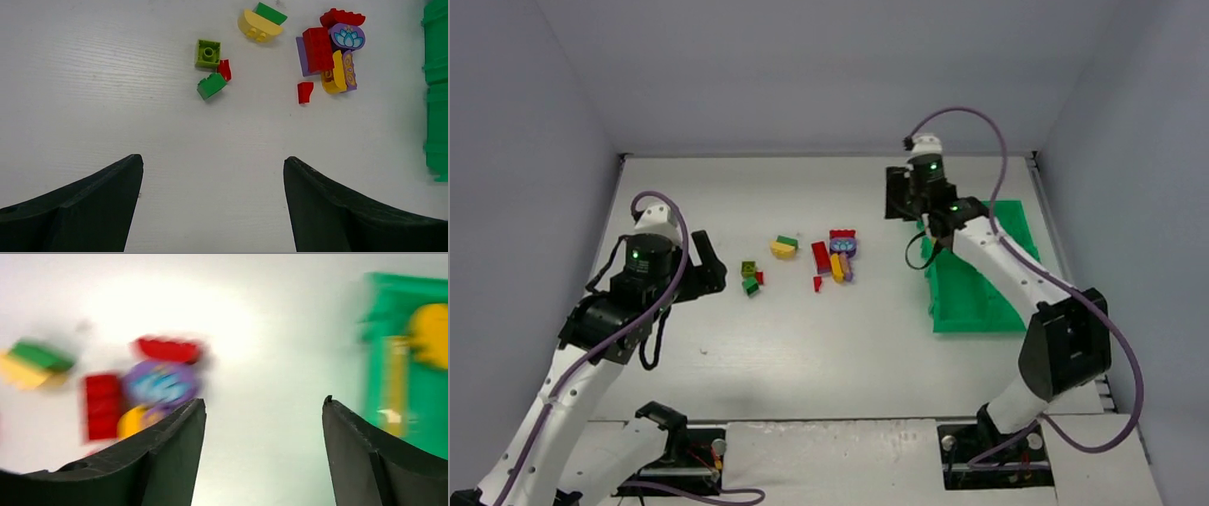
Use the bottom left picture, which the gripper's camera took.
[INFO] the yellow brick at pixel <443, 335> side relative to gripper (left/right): Right.
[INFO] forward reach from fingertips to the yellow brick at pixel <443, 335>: 126mm.
